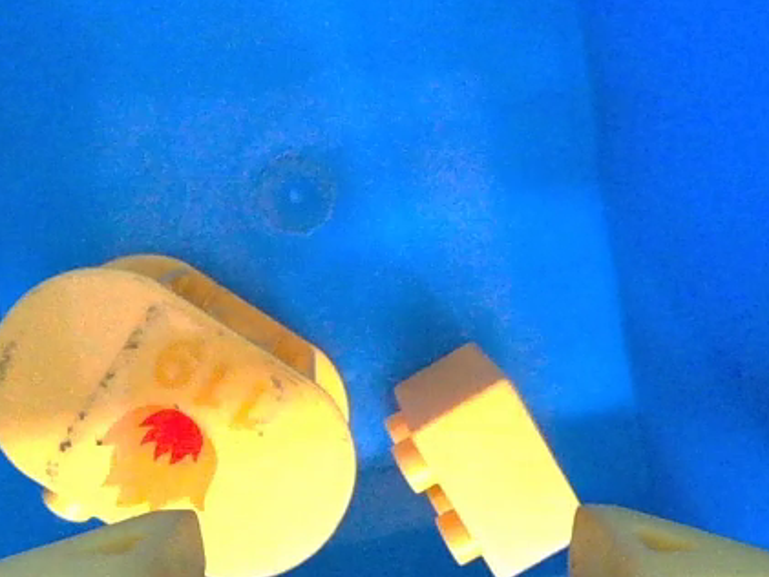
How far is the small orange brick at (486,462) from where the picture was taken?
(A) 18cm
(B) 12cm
B
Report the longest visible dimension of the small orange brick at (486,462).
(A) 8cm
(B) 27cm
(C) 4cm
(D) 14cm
C
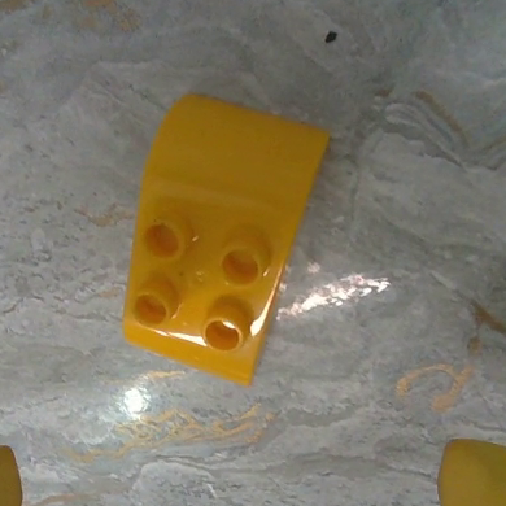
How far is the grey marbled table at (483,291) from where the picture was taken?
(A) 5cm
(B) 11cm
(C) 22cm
B
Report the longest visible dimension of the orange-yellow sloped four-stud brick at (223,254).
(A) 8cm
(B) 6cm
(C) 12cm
B
